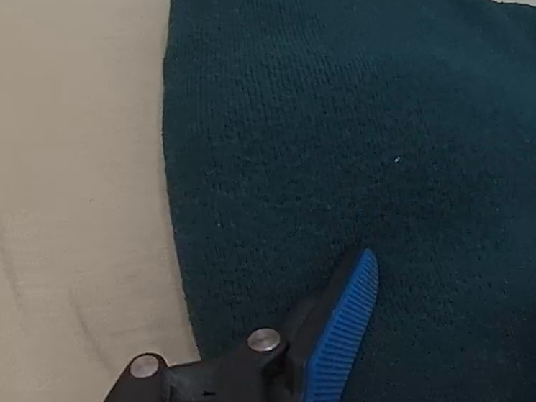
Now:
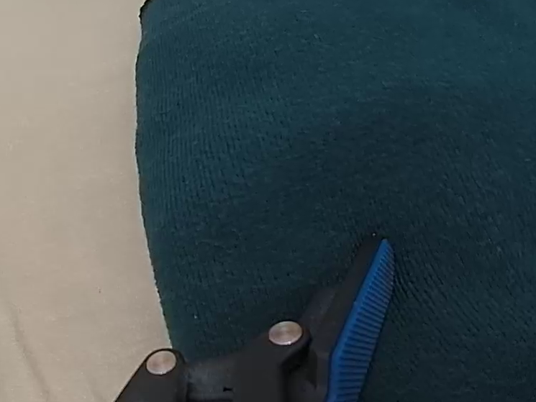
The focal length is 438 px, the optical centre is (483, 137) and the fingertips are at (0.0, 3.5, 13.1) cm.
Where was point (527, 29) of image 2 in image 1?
[520, 53]
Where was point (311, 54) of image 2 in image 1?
[349, 19]
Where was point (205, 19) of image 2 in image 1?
out of view
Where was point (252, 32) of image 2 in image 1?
out of view
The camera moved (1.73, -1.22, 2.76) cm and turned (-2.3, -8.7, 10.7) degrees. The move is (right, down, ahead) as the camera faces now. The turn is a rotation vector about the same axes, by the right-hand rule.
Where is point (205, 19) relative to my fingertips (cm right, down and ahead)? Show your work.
In image 1: out of view, so can't triangulate
Estimated depth ≈ 13.8 cm
Right of the camera ≈ -10.6 cm
Down from the camera ≈ -4.5 cm
Offset = (right, down, depth) - fingertips = (-10.6, -4.5, 13.8) - (0.0, 3.5, 13.1) = (-10.6, -8.0, 0.7) cm
Would closing now pinch that exact spot? no
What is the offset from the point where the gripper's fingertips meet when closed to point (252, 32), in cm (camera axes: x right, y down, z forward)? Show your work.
In image 1: out of view, so can't triangulate
Estimated depth ≈ 13.8 cm
Right of the camera ≈ -8.3 cm
Down from the camera ≈ -3.8 cm
Offset = (right, down, depth) - fingertips = (-8.3, -3.8, 13.8) - (0.0, 3.5, 13.1) = (-8.3, -7.3, 0.7) cm
Would closing now pinch that exact spot? no
